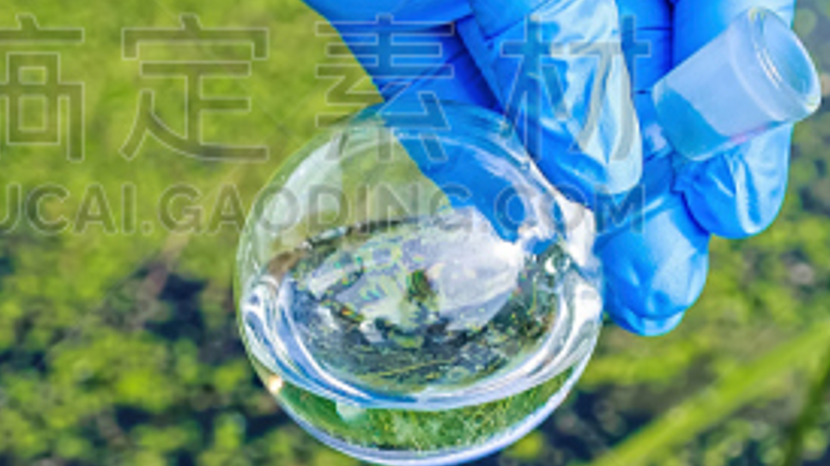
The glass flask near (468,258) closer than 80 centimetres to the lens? Yes
